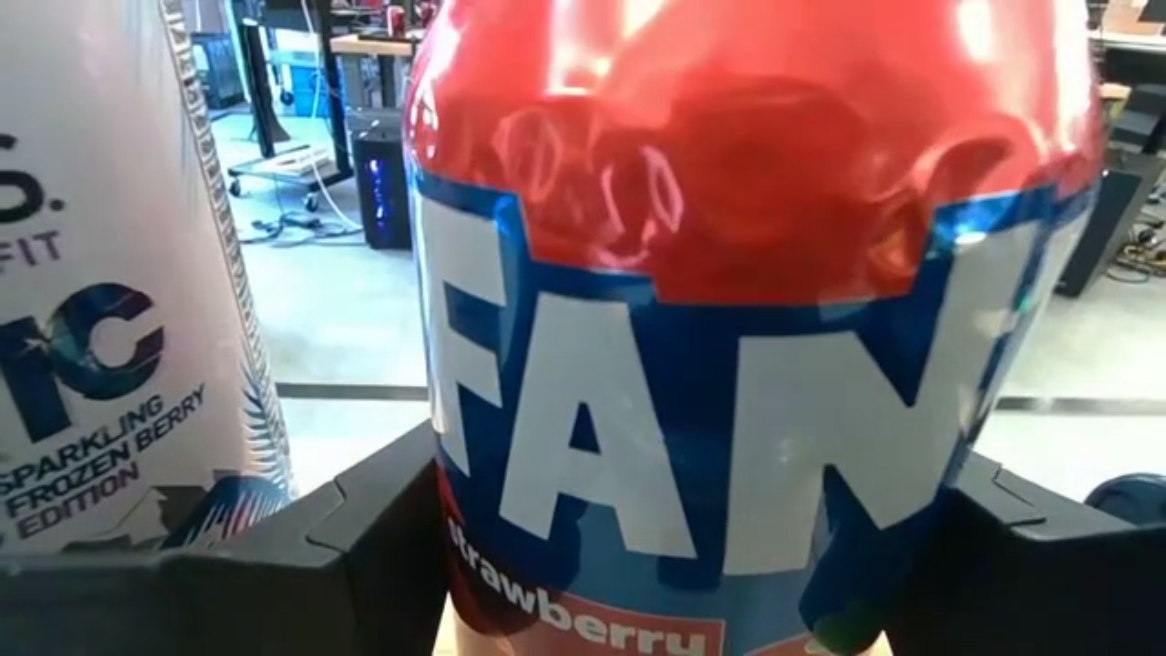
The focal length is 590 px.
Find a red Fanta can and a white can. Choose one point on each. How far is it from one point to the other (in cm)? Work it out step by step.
Red Fanta can: at (747, 312), depth ≈ 4.9 cm
White can: at (110, 274), depth ≈ 6.0 cm
Gap across the image ≈ 6.2 cm
Depth gap = 6.0 − 4.9 = 1.1 cm
Straight-line distance = √(gap across the image² + depth gap²) = √(6.2² + 1.1²) = 6.3 cm
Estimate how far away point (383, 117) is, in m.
2.786
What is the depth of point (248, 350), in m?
0.084
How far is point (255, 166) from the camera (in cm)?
336.6
